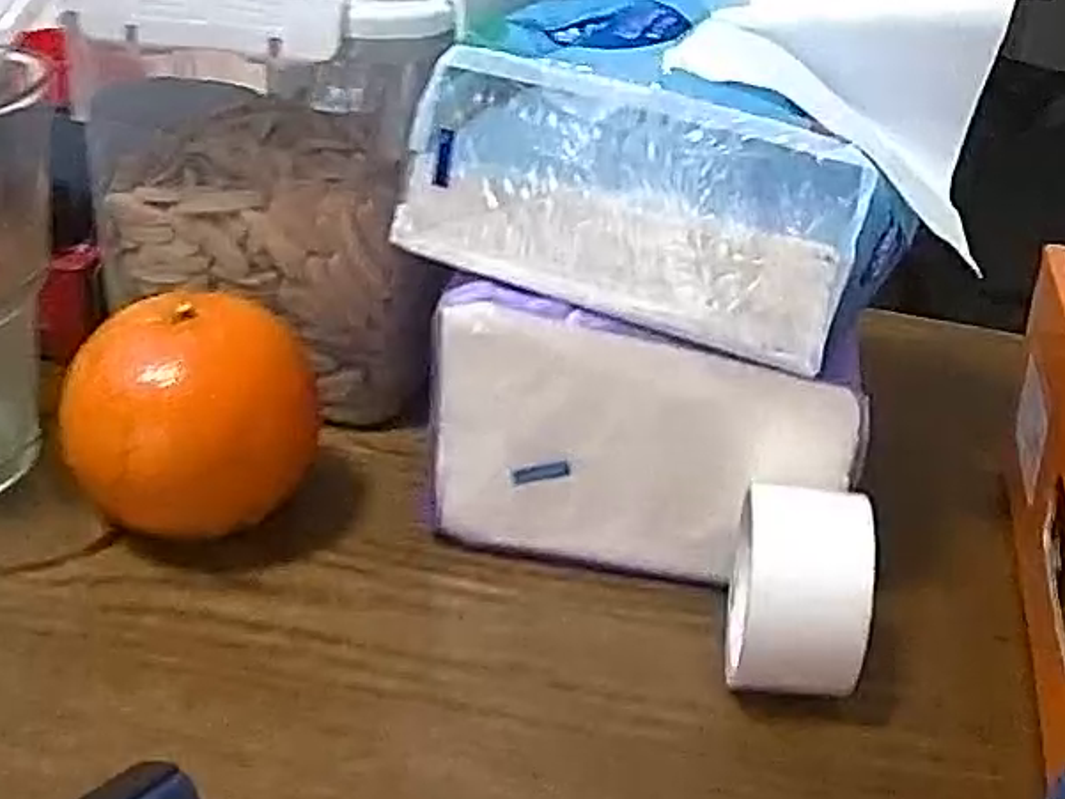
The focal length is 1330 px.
Prompt: To bring the small white roll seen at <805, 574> to the food container seen at <243, 101>, should the robot move it toward the left or the right side of the image? Answer in JSON.
Response: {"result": "left"}

Prompt: Please state whether the small white roll is down or up from the food container seen at <243, 101> in the image frame. Answer in JSON.
Response: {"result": "down"}

Prompt: Check this for me: is the small white roll wider than 0.04m? Answer in JSON.
Response: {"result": false}

